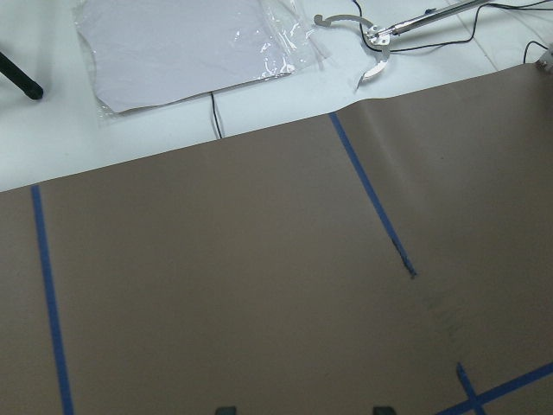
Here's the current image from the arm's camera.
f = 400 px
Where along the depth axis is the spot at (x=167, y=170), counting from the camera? Depth: 20.5 in.
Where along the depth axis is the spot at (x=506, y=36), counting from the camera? Depth: 32.3 in.
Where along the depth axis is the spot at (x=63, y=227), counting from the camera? Depth: 18.9 in.
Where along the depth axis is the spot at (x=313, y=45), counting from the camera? Depth: 30.3 in.
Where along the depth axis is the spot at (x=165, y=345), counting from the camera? Depth: 17.2 in.
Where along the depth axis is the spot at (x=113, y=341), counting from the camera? Depth: 17.1 in.
